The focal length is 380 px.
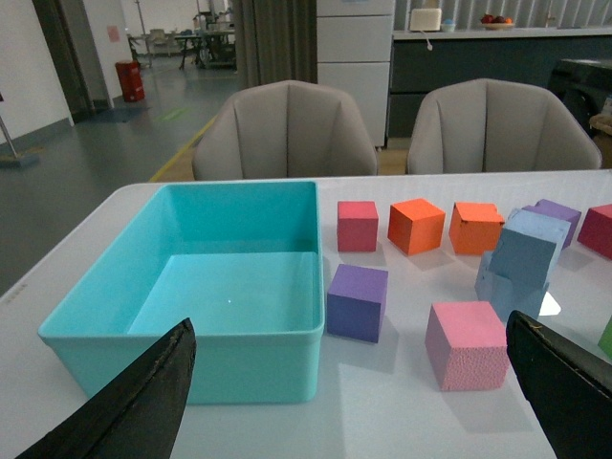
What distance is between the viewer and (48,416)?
0.36 meters

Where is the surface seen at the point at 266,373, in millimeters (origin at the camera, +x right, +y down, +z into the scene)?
(-34, 120, 329)

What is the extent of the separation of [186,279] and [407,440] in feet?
1.14

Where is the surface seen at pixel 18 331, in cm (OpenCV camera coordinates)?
(-35.0, 11.7, 46.0)

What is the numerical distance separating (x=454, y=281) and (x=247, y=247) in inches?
12.22

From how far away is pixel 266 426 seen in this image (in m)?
0.34

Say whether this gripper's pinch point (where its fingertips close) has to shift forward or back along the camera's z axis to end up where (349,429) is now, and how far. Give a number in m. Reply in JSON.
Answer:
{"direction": "forward", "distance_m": 0.238}

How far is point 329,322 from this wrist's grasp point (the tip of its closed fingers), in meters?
0.34

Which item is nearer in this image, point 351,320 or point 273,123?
point 351,320

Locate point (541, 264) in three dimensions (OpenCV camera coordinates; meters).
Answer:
(0.245, 0.031, 0.394)

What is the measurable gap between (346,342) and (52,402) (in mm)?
304

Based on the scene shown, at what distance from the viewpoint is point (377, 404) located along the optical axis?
361 millimetres

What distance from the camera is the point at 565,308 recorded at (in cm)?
47.0

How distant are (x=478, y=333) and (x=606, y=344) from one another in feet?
0.56

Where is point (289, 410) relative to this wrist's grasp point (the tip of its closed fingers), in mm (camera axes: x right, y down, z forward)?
(-25, 144, 255)

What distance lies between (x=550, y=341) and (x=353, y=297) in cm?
31.8

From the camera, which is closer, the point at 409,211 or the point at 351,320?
the point at 351,320

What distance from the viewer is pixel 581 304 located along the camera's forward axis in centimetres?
47.6

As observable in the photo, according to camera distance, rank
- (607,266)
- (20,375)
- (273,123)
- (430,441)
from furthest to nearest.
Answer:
(273,123) → (607,266) → (20,375) → (430,441)

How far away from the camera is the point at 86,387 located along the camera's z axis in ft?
1.11

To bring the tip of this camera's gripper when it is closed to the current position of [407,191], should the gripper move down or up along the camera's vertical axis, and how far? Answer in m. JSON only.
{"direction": "up", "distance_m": 0.111}

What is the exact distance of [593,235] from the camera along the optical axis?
1.872ft

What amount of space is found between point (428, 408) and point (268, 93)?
0.89 m

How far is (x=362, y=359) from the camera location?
1.341ft

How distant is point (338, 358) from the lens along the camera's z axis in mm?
411

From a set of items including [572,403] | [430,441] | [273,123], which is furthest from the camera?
[273,123]

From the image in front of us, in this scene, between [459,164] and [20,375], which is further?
[459,164]
